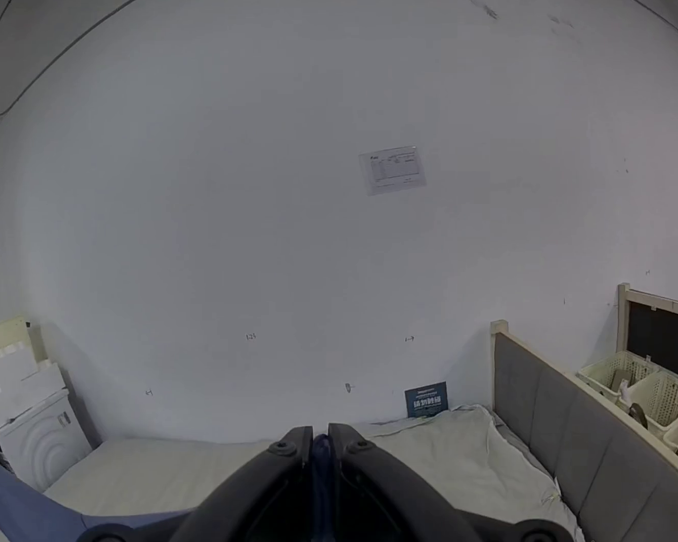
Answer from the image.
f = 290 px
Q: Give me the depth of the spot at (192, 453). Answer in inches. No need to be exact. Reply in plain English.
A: The depth of the spot at (192, 453) is 40 in.
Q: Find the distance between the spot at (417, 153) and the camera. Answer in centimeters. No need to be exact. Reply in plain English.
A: From where the picture was taken, the spot at (417, 153) is about 102 cm away.
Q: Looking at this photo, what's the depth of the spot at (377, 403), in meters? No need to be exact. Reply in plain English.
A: From where the picture was taken, the spot at (377, 403) is about 1.09 m away.
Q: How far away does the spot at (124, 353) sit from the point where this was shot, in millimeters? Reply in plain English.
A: The depth of the spot at (124, 353) is 1135 mm.
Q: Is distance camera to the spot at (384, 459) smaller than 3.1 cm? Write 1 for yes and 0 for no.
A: 0
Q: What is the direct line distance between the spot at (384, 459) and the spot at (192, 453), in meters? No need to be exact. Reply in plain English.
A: The actual distance between the spot at (384, 459) and the spot at (192, 453) is close to 1.36 m.
